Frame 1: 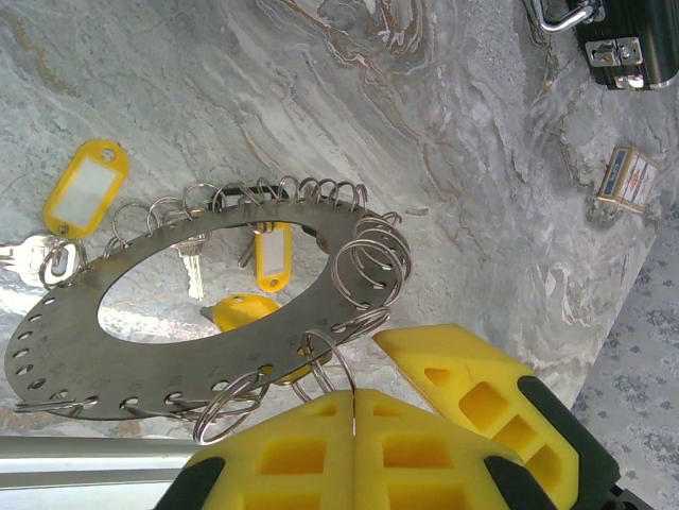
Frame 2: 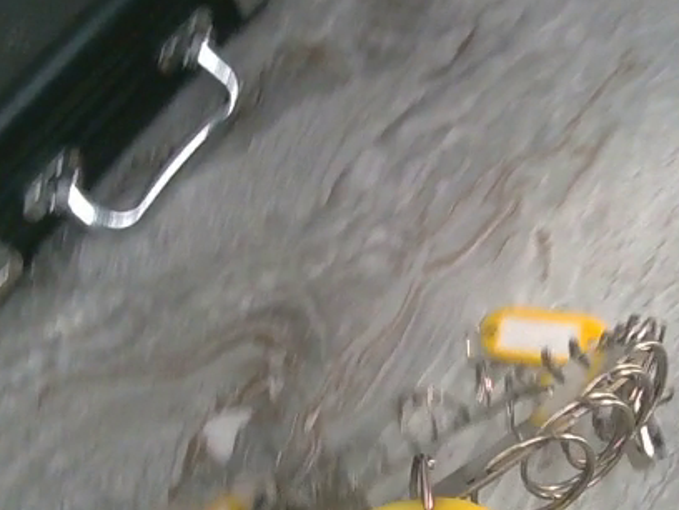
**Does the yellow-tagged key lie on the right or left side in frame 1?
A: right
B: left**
B

